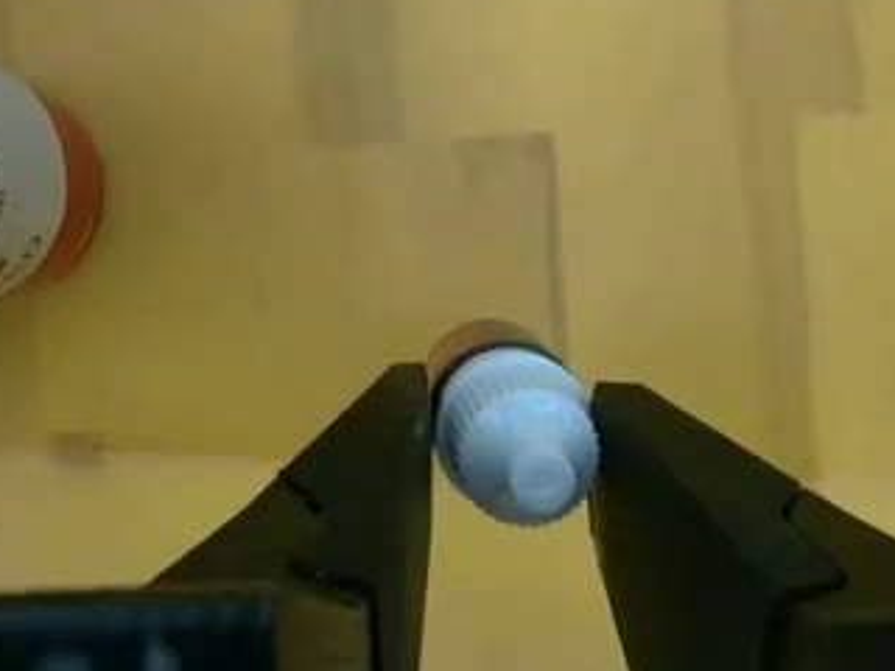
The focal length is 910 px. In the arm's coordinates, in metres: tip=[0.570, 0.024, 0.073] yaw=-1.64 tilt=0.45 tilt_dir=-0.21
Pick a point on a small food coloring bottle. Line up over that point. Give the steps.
Small food coloring bottle: at (510, 437)
Spot straight below the gripper: (519, 409)
Error right in the image ≈ -0.005 m
Error up in the image ≈ -0.001 m
Image right, in the arm's axes = (cos(yaw), sin(yaw)) = (cos(-1.64), sin(-1.64)) = (-0.069, -0.998)
Image up, in the arm's axes = (-sin(yaw), cos(yaw)) = (0.998, -0.069)
Move = error right * image right + error up * image up = -0.005 * (-0.069, -0.998) + (-0.001) * (0.998, -0.069) = (-0.001, 0.005) m
Target = tip + move = (0.570, 0.024) + (-0.001, 0.005) = (0.569, 0.029) m
Distance to move = sqrt((-0.001)^2 + 0.005^2) = 0.005 m
Already lined up (within 0.02 m)? 0.005 < 0.02, so yes
